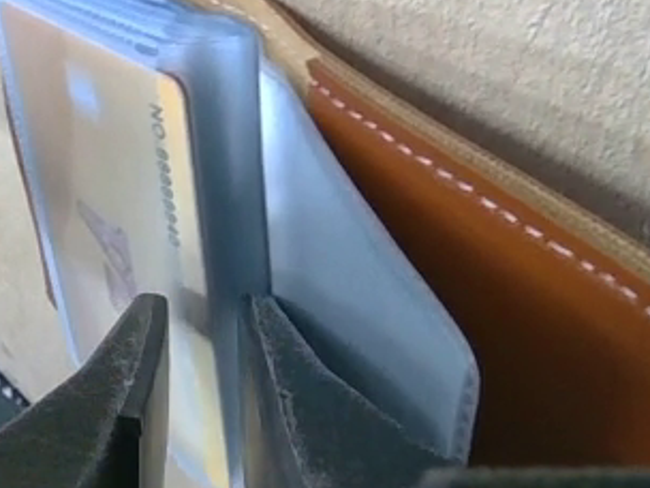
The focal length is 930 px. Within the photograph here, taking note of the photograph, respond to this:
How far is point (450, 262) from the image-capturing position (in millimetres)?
115

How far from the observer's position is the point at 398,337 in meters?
0.121

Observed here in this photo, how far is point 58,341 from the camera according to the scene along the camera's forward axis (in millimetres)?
264

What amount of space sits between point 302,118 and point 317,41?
10mm

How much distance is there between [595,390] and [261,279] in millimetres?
59

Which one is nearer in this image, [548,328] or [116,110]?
[548,328]

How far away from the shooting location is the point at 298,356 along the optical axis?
0.113m

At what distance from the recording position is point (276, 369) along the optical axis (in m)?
0.107

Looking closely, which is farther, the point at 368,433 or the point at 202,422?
the point at 202,422

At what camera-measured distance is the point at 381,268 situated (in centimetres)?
12.0

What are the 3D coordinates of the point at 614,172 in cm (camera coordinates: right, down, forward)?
(2.9, -0.7, 9.8)

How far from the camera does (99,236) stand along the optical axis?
169mm

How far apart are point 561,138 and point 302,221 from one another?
1.69 inches

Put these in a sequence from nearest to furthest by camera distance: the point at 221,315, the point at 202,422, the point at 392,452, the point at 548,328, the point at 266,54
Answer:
1. the point at 392,452
2. the point at 548,328
3. the point at 266,54
4. the point at 221,315
5. the point at 202,422

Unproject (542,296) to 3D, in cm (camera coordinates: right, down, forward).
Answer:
(2.3, 0.6, 10.4)

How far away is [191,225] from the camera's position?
14.3 centimetres

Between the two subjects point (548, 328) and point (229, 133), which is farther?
point (229, 133)

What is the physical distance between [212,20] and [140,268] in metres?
0.051

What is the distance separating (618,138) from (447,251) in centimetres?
2.6

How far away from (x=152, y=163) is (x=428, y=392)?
55 millimetres

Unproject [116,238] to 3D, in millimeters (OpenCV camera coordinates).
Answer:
(-38, -1, 165)

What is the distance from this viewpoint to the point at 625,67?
3.64 inches

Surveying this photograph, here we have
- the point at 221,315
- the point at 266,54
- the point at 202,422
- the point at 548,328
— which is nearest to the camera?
the point at 548,328
